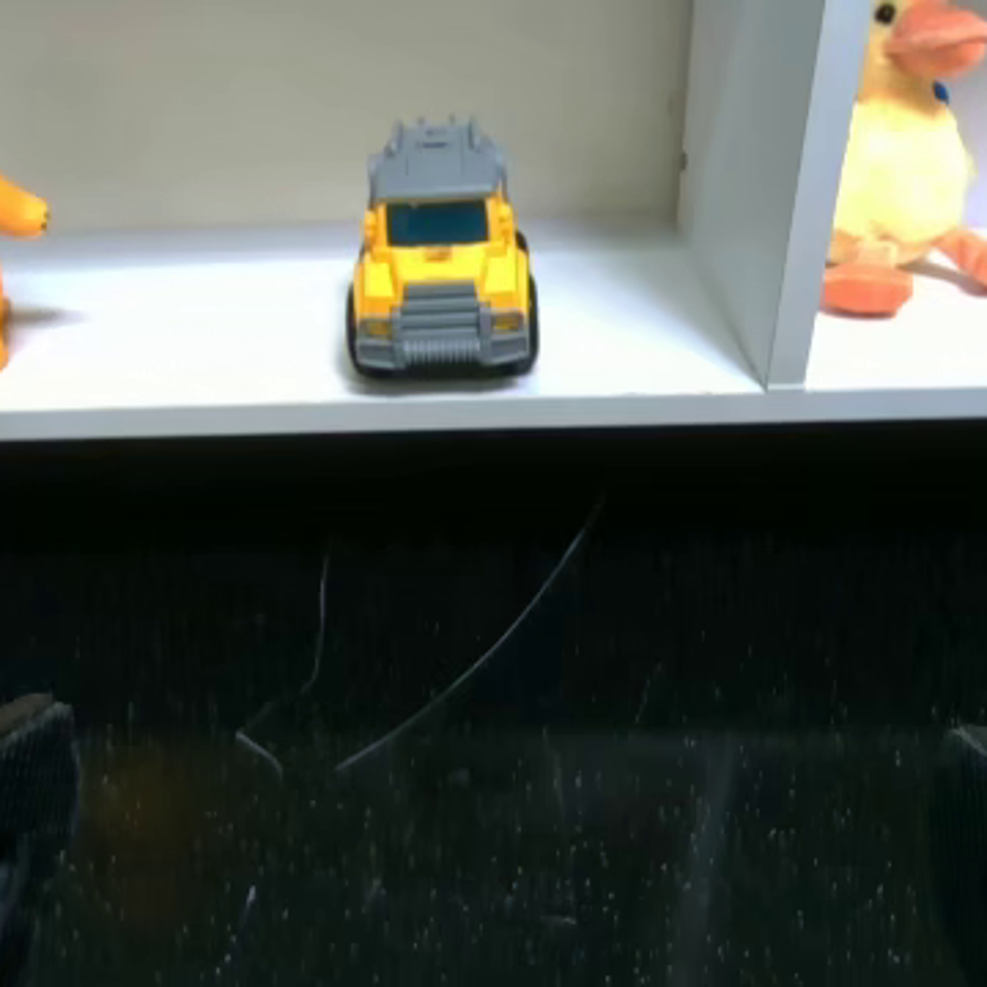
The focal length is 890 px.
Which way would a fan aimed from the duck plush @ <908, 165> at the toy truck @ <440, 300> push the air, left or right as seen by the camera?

left

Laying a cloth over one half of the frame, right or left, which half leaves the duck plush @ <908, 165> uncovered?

left

